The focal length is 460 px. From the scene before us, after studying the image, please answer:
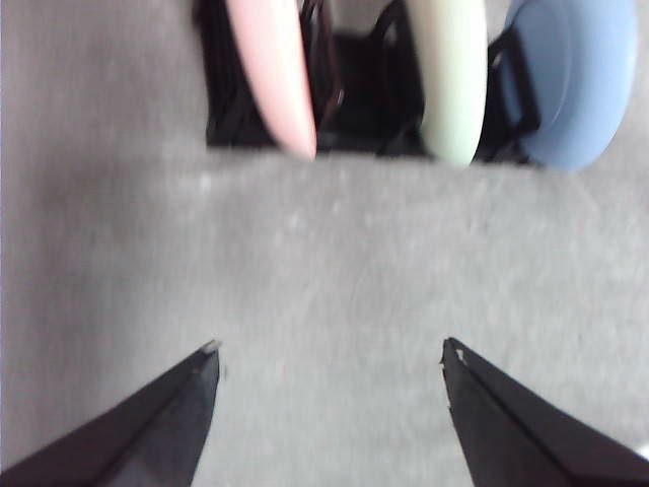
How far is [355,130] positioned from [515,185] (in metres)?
0.21

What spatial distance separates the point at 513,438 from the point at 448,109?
0.878 ft

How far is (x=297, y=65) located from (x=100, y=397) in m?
0.23

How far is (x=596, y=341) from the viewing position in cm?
51.7

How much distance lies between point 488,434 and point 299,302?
0.27 m

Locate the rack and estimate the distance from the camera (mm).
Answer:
[355, 112], 426 mm

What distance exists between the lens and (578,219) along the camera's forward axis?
1.834 feet

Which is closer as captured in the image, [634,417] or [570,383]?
[570,383]

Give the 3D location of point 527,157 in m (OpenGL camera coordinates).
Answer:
(0.219, 0.097, -0.519)

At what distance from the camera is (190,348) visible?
0.32m

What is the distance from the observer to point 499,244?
0.48 meters

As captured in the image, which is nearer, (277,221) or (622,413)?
(277,221)

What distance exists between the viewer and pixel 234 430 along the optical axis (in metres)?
0.32

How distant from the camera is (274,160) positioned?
0.38 metres

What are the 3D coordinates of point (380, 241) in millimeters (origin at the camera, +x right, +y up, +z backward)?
(44, 2, -413)

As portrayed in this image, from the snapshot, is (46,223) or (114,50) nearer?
(46,223)

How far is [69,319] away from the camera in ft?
0.94

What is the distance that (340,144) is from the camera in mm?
399
